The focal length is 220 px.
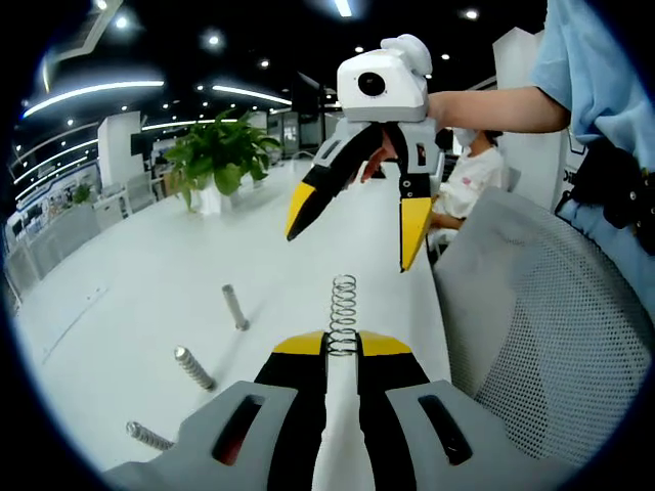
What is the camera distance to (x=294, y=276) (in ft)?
1.02

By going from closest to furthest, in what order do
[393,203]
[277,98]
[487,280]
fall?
1. [487,280]
2. [393,203]
3. [277,98]

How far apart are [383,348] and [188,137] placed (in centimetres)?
70.6

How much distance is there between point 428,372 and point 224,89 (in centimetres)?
572.1

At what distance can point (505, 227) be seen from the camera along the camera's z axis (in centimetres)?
19.8

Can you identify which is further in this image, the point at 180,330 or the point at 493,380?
the point at 180,330

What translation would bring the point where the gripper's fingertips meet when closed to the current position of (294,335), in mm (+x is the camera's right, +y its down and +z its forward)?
(-49, 45, 101)

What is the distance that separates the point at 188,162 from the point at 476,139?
1.15 metres

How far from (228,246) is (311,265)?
0.19 metres

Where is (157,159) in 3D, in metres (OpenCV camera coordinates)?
(-4.357, -1.959, 3.659)

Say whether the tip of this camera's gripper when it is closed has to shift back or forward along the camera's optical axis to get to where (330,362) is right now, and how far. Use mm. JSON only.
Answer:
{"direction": "forward", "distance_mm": 68}

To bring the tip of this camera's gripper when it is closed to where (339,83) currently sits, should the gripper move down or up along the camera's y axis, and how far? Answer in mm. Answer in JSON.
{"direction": "up", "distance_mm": 189}

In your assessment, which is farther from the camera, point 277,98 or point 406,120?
point 277,98

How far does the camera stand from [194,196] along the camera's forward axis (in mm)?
577

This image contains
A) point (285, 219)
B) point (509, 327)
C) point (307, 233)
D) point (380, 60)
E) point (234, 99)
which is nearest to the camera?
point (380, 60)

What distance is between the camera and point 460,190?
0.84 meters

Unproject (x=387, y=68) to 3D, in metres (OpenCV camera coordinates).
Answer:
(0.039, -0.129, 0.122)

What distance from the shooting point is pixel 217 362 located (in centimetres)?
17.3

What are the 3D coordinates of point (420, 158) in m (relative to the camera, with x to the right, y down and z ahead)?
(0.066, -0.064, 0.154)

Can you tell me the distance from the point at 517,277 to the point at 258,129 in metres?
0.65

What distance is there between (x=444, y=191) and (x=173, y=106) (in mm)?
6095

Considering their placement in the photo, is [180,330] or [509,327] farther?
[180,330]

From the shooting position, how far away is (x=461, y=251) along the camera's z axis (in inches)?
10.47

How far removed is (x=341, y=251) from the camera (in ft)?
1.24

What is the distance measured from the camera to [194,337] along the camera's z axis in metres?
0.20

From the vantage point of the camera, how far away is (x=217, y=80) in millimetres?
3270

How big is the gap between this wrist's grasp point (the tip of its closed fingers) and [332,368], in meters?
0.09
